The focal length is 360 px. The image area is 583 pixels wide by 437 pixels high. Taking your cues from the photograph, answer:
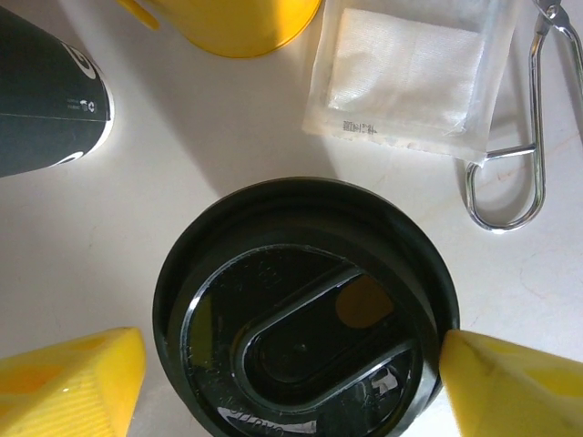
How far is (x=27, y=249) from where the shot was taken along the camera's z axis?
0.226 meters

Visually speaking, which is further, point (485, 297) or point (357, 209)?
point (485, 297)

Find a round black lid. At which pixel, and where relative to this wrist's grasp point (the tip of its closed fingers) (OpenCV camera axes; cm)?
(305,314), offset (0.3, -0.7, 0.7)

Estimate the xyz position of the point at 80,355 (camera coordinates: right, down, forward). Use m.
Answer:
(-0.043, 0.028, 0.073)

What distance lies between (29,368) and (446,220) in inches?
7.72

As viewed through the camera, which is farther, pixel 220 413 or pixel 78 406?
pixel 220 413

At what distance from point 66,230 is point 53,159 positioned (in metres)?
0.066

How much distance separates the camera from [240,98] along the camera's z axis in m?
0.198

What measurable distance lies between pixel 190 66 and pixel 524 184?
0.638ft

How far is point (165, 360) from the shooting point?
0.106 metres

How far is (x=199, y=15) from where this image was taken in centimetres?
12.8

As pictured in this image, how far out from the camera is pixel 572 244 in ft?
0.660

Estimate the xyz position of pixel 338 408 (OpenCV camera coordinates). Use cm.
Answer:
(1.4, 5.5, 10.4)

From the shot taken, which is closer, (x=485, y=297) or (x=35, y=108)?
(x=35, y=108)

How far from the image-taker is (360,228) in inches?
3.68

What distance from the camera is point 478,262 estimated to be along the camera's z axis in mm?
207

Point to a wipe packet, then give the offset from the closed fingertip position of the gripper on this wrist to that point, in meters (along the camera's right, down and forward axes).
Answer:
[410,73], offset (0.061, -0.109, 0.091)

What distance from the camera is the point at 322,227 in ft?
0.290

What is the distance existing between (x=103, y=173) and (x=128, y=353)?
15.7 centimetres
